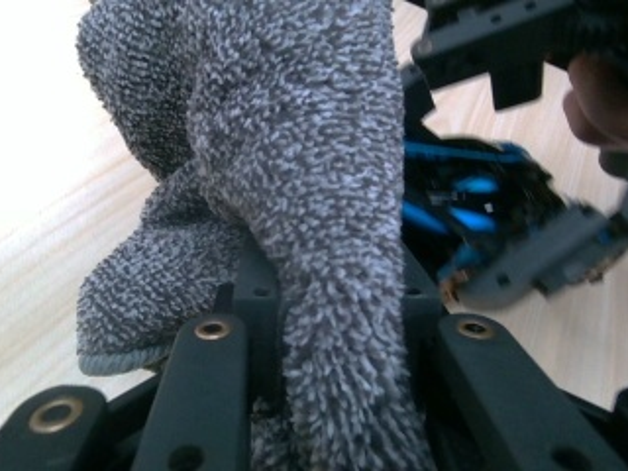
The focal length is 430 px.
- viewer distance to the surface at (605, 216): 4.4 in
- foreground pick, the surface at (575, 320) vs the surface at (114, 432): the surface at (114, 432)
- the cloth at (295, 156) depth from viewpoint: 2.7 in
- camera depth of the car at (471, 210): 5.2 in
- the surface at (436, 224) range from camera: 4.9 in
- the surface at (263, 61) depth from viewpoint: 2.8 in
